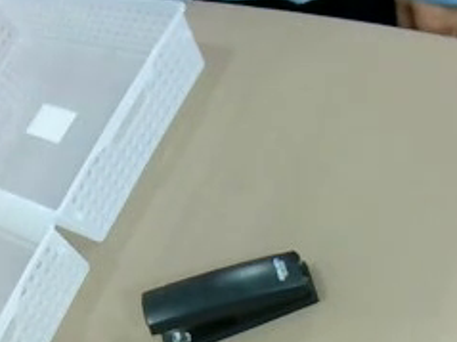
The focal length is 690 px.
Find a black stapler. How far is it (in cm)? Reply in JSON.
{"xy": [215, 304], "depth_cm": 46.3}
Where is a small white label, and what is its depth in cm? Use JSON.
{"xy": [54, 121], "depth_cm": 65.8}
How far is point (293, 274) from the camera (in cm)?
46.3
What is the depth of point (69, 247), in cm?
53.6
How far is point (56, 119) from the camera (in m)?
0.659
